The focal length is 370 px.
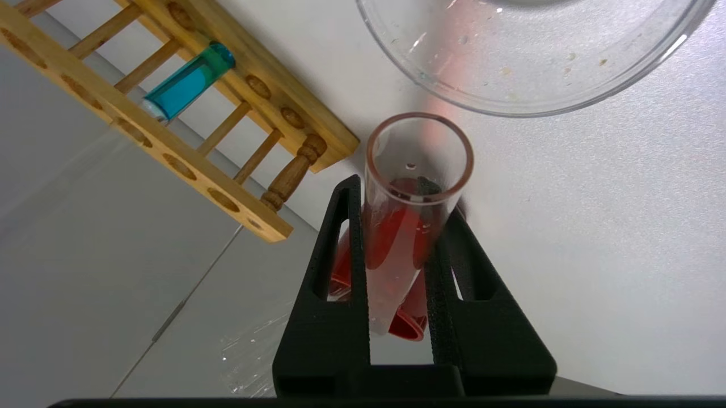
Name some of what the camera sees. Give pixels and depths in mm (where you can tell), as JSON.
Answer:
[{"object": "red tube", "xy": [406, 215]}, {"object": "dish", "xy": [527, 84], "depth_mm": 122}]

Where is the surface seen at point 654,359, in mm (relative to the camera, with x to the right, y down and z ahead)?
(235, 126, 288)

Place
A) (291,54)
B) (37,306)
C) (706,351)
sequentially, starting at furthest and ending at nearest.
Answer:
(37,306)
(706,351)
(291,54)

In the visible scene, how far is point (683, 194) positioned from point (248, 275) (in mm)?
382

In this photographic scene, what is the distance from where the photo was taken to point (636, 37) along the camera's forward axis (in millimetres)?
97

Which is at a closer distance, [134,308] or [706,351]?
[706,351]

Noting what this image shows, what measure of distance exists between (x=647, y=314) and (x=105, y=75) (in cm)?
51.2

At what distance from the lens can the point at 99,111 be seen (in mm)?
197

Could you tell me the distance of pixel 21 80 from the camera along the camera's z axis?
0.333 m

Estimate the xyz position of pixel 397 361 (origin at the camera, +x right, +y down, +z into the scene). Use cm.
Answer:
(5.3, 22.3, 50.6)

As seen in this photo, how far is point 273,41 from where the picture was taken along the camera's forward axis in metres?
0.216

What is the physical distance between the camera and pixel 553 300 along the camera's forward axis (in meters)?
0.296

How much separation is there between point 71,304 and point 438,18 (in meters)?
0.387

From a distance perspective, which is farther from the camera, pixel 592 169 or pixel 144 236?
pixel 144 236

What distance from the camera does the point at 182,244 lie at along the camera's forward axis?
385 millimetres

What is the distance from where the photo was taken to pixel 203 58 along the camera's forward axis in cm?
21.6

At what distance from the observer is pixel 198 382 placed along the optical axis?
14.78 inches

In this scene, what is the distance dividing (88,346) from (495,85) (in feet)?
1.313
